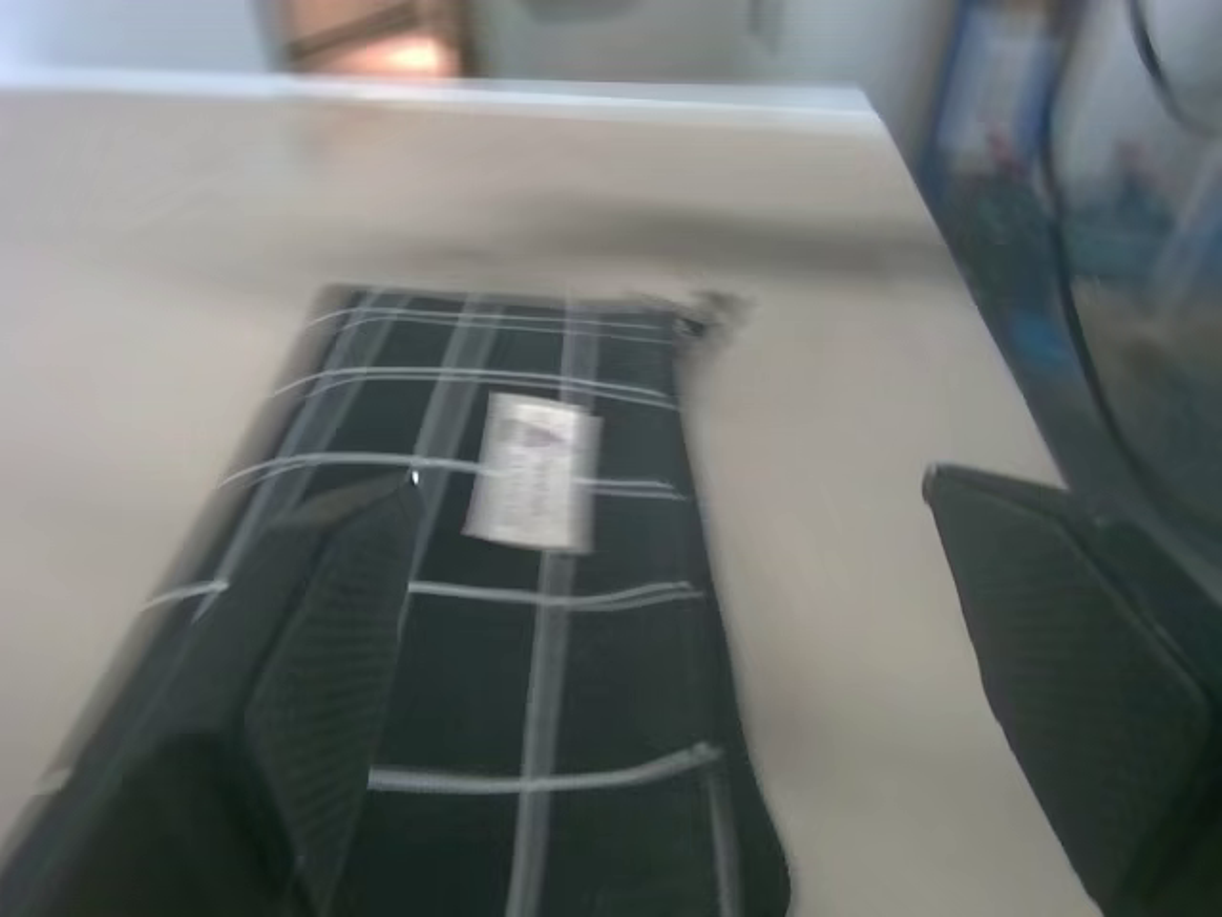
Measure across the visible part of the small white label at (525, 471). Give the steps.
Actual size ~ 3.2 cm
Edges: (481, 463), (586, 482)
Size in the image = sqrt((586 - 481)**2 + (482 - 463)**2) = 107 px
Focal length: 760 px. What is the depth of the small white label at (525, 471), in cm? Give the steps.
Depth = focal length * actual size / size in the image = 760 * 3.2 / 107 = 22.7 cm
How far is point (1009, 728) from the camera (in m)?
0.08
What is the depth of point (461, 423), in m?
0.24
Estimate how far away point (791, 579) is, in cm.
21.1
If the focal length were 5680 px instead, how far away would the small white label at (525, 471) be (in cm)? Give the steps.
Depth = focal length * actual size / size in the image = 5680 * 3.2 / 107 = 169.9 cm
